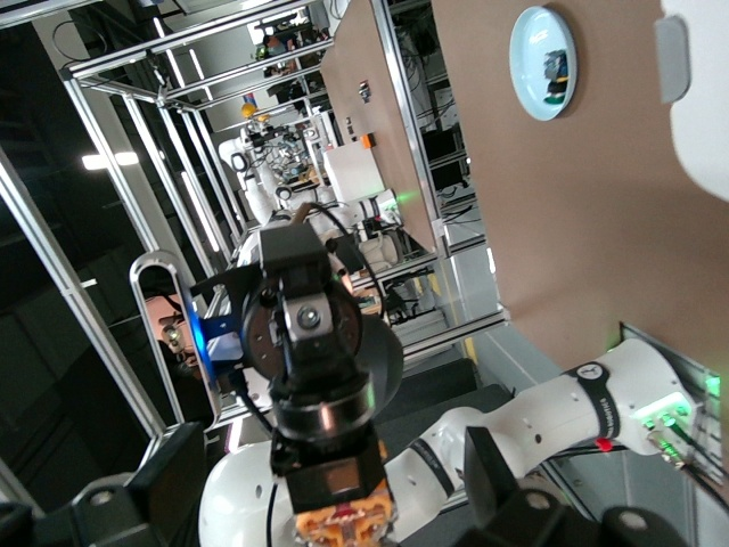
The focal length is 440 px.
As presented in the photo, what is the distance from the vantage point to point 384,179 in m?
2.710

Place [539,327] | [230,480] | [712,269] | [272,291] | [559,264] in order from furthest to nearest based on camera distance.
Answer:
1. [539,327]
2. [559,264]
3. [712,269]
4. [230,480]
5. [272,291]

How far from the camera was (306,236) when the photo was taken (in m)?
0.197

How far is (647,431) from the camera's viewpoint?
709 mm

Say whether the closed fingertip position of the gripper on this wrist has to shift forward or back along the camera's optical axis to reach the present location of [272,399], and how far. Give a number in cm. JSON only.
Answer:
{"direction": "back", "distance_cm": 2.8}

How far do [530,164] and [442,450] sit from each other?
2.018 feet

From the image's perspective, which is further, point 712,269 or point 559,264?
point 559,264

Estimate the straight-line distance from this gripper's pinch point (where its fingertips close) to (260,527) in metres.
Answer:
0.371

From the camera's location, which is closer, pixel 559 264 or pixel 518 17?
pixel 518 17

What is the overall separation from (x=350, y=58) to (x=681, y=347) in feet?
7.624

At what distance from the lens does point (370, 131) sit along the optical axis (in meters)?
2.614

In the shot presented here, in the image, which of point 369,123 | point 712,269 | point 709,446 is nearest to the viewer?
point 712,269

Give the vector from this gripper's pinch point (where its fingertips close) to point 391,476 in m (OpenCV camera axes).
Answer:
(0.047, 0.249, 0.510)

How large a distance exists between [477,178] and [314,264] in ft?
3.823

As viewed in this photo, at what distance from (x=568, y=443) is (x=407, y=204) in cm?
172.6

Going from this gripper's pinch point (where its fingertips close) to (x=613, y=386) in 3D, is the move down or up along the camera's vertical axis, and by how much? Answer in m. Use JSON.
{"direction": "down", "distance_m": 0.121}

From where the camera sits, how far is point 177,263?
0.825 ft

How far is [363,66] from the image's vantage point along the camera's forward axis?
2.198 metres

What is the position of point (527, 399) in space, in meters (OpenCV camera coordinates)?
(0.265, 0.205, 0.726)

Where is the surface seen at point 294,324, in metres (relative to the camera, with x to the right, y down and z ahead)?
(-0.025, 0.017, 0.153)

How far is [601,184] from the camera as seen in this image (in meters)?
0.733

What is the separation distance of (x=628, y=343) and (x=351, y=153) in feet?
7.284

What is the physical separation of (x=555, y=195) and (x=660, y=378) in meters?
0.387

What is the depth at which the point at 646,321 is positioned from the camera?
742 mm

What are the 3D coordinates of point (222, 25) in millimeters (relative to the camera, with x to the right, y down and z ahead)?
(-543, -938, 1640)

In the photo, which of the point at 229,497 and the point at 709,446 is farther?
the point at 709,446

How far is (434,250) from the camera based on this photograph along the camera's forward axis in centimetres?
207.8
